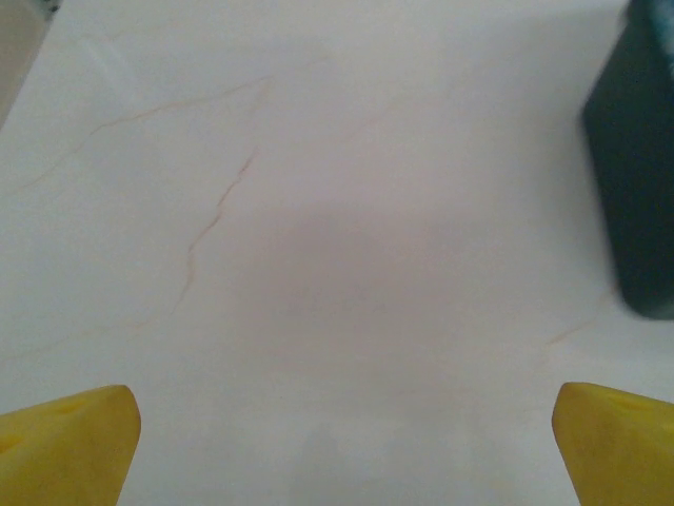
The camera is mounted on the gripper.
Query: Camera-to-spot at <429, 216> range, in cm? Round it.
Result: 22 cm
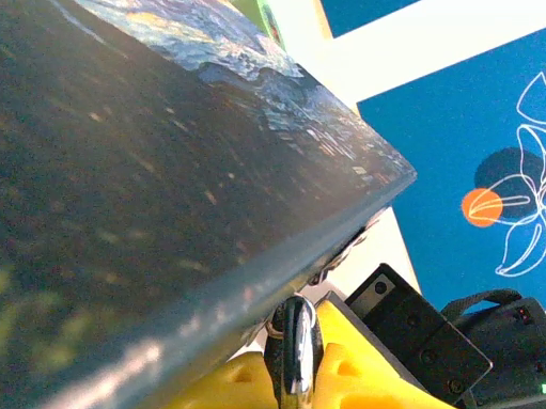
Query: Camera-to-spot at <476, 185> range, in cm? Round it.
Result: 65 cm
